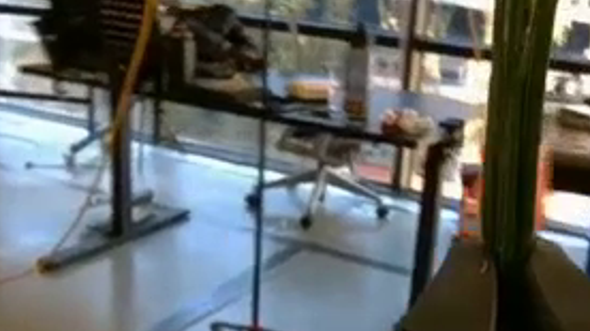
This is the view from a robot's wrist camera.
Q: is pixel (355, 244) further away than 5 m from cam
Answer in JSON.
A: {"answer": false}
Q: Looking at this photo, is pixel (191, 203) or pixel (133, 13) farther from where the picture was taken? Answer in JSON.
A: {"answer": "pixel (191, 203)"}
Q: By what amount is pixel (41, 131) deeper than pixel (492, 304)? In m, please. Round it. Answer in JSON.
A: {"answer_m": 4.3}
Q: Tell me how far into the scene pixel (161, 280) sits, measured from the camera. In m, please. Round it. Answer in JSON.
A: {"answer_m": 2.8}
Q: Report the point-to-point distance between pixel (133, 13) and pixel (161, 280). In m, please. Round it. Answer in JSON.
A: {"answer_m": 1.0}
